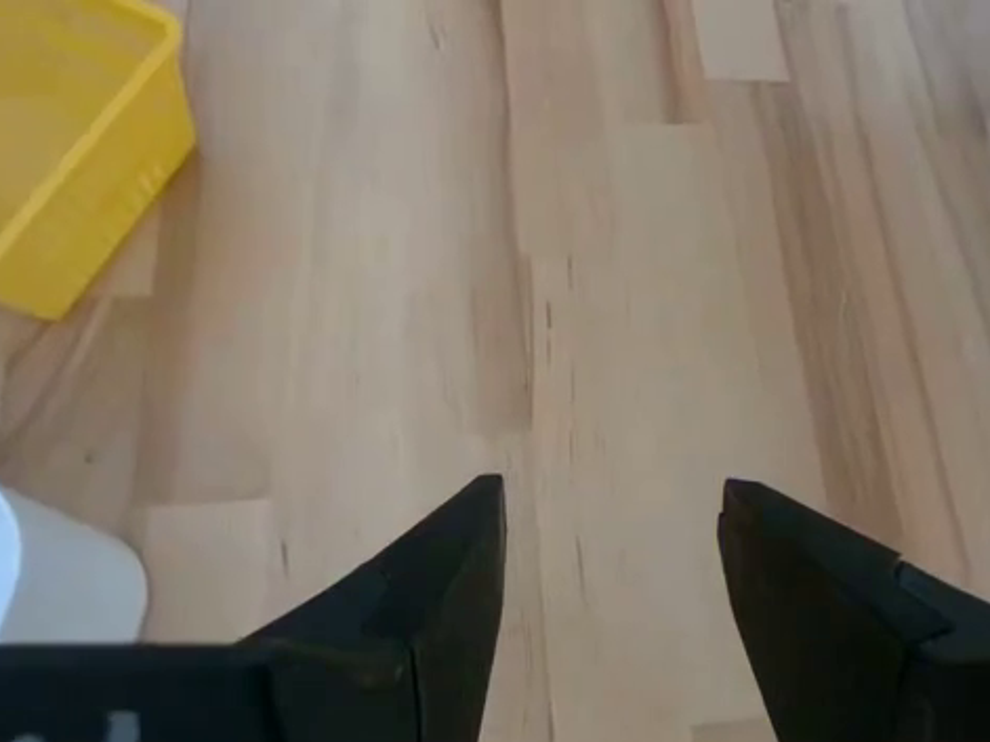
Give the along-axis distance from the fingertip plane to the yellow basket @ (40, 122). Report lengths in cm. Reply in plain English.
18.9 centimeters ahead.
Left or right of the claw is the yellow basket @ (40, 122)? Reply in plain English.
Confirmed: left.
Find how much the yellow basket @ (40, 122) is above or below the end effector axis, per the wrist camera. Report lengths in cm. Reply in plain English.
It's 5.8 centimeters up.
